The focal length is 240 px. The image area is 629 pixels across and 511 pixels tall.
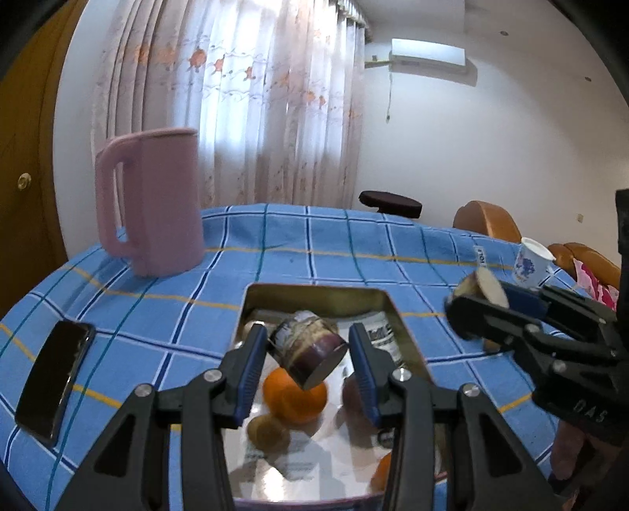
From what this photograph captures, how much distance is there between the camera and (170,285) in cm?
29.3

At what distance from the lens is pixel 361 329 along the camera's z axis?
10.9 cm

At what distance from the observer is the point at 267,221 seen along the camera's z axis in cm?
43.3

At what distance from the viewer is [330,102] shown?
1702 millimetres

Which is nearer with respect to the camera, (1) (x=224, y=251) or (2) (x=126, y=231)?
(2) (x=126, y=231)

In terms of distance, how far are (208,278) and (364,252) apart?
268mm

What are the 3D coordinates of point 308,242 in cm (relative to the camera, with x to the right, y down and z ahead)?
(0.1, -4.6, 42.5)

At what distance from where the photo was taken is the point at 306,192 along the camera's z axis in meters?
1.790

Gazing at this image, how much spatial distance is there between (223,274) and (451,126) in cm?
264.8

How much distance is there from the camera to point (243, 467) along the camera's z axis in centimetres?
11.5

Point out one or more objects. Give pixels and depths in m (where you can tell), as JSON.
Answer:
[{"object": "pink jug", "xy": [151, 201], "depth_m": 0.268}, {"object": "black phone", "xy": [55, 377]}, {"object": "gold metal tray", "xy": [315, 293], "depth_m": 0.253}, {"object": "brown kiwi-like fruit", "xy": [267, 432], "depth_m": 0.128}, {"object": "blue checked tablecloth", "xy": [334, 244], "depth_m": 0.429}, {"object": "white cup", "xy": [531, 261]}]

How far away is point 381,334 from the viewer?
0.785 feet

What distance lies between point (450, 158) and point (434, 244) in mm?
2257

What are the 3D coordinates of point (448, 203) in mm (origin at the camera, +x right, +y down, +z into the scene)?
(1506, -704, 2181)

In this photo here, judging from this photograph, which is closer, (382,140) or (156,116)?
(156,116)

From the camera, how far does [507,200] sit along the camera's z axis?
1.814 m

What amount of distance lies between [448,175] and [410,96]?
3.113 feet

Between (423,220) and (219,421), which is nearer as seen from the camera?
(219,421)
